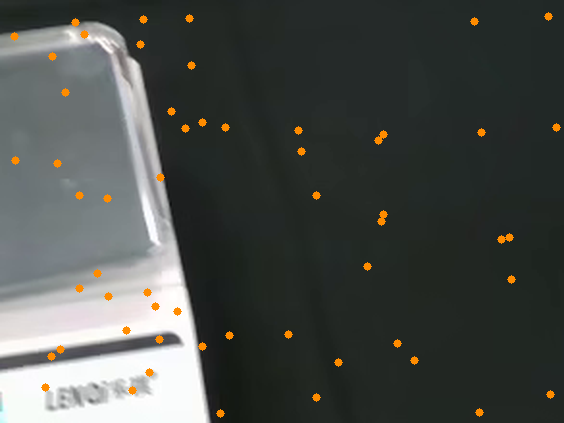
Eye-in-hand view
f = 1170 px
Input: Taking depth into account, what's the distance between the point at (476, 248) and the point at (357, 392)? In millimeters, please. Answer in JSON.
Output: {"estimate_mm": 108}
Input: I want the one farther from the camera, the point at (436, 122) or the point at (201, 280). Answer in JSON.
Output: {"estimate": "point at (436, 122)"}
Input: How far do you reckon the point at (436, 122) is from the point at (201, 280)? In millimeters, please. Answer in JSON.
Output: {"estimate_mm": 171}
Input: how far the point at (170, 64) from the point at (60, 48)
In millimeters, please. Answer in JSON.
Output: {"estimate_mm": 120}
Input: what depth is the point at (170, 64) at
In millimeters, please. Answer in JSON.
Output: {"estimate_mm": 675}
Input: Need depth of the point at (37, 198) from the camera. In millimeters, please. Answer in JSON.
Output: {"estimate_mm": 502}
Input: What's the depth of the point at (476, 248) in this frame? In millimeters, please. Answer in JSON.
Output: {"estimate_mm": 590}
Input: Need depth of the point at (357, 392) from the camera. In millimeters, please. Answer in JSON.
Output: {"estimate_mm": 527}
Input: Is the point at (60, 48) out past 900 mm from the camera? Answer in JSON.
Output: {"estimate": false}
